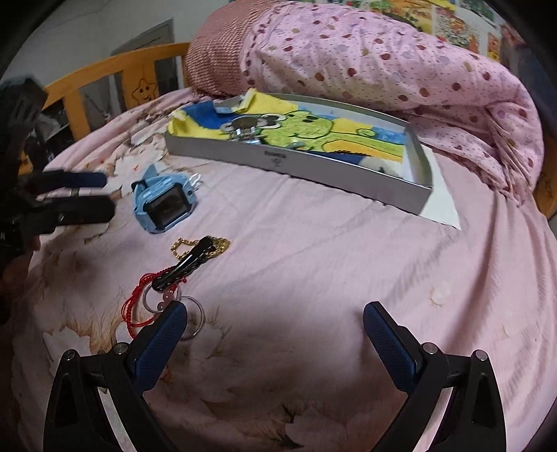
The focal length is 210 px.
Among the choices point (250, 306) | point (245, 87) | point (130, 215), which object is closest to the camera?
point (250, 306)

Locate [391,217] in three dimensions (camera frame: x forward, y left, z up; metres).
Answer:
(0.178, -0.108, 0.023)

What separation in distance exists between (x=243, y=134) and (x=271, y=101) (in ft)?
0.66

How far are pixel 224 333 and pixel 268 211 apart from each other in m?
0.11

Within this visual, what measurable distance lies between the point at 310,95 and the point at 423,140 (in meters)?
0.25

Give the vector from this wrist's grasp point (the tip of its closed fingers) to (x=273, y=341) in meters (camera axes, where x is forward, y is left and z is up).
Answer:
(-0.017, 0.002, -0.020)

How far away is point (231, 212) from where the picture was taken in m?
0.18

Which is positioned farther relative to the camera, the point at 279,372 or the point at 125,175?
the point at 125,175

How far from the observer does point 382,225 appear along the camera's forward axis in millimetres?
171

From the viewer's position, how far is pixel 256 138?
252 mm

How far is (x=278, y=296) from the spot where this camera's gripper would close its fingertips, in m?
0.004

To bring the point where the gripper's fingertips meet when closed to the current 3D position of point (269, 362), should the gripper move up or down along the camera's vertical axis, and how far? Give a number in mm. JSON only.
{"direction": "down", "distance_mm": 30}

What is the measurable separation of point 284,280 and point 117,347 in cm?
10.6

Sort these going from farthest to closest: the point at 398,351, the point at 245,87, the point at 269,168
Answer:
the point at 245,87 → the point at 269,168 → the point at 398,351

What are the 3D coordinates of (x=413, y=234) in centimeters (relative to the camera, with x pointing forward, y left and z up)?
(16.4, -12.5, 0.6)

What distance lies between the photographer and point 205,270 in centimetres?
14.6

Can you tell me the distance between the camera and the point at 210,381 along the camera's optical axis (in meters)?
0.10

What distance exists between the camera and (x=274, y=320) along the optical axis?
121mm

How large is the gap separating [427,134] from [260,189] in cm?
38.0

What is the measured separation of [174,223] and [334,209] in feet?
0.47

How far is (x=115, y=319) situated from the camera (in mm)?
112

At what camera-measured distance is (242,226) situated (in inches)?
6.75

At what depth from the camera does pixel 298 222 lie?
0.17 meters

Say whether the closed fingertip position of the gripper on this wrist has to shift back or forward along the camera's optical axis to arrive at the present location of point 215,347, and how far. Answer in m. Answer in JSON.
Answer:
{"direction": "back", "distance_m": 0.019}

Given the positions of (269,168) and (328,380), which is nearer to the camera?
(328,380)

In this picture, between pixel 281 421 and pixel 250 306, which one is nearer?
pixel 281 421

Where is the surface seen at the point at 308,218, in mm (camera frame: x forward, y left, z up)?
(177, -28, 20)
